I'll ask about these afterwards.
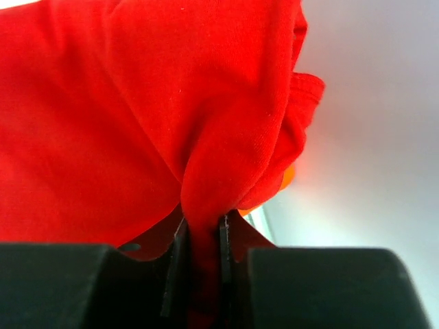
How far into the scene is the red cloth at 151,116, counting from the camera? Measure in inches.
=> 5.3 inches
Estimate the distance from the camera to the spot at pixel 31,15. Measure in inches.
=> 6.6 inches
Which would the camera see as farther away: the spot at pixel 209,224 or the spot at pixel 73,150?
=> the spot at pixel 73,150
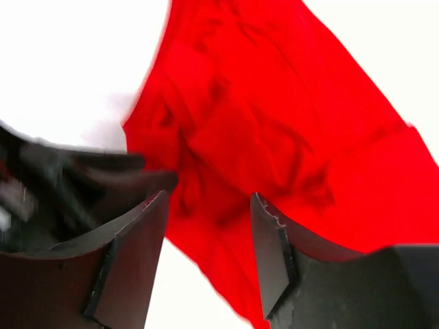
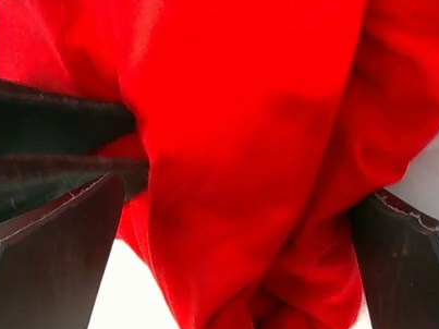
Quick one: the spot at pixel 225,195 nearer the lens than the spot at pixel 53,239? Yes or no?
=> no
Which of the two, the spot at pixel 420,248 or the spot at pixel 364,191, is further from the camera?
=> the spot at pixel 364,191
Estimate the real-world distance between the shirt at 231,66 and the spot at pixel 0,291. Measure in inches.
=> 3.1 inches
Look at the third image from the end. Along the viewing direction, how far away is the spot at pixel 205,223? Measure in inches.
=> 4.3 inches
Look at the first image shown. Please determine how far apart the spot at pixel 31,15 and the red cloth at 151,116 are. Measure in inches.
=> 4.5 inches
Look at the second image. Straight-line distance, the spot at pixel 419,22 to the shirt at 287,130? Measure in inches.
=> 5.9 inches
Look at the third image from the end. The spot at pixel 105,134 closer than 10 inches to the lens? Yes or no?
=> yes
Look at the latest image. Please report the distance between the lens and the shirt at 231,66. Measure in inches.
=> 4.9 inches
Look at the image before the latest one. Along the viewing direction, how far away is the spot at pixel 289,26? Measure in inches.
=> 9.2 inches
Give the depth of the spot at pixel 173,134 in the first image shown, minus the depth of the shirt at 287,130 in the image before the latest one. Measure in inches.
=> -4.4 inches
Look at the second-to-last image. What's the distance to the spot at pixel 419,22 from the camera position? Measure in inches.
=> 9.3 inches
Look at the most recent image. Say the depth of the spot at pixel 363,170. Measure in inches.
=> 4.7 inches
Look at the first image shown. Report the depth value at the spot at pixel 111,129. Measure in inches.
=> 6.1 inches
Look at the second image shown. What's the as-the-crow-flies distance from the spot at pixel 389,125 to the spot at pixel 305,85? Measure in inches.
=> 3.5 inches
